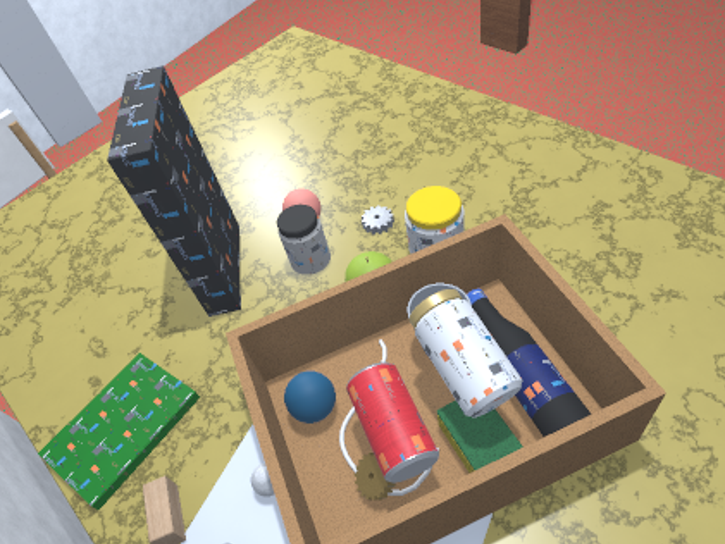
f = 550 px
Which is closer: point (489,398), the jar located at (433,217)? point (489,398)
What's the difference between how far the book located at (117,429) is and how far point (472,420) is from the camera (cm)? 9.8
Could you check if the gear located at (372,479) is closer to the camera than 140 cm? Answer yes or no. yes
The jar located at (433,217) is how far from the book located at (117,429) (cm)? 52.9
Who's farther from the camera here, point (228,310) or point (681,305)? point (228,310)
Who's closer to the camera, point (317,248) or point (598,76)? point (317,248)
